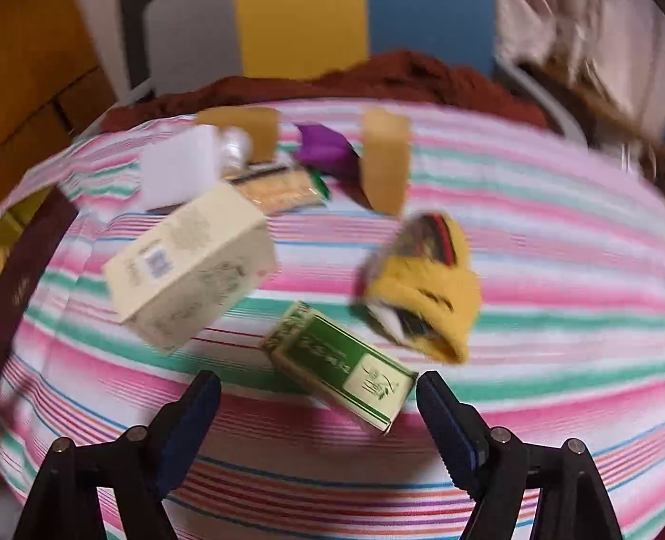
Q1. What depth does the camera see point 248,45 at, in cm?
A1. Approx. 66.7 centimeters

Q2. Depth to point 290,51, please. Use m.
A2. Approx. 0.682 meters

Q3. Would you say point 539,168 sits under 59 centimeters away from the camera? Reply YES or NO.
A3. YES

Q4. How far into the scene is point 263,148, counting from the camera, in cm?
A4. Approx. 24.9 centimeters

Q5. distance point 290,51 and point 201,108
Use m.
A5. Approx. 0.499 meters

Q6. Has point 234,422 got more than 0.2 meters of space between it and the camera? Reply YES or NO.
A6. NO

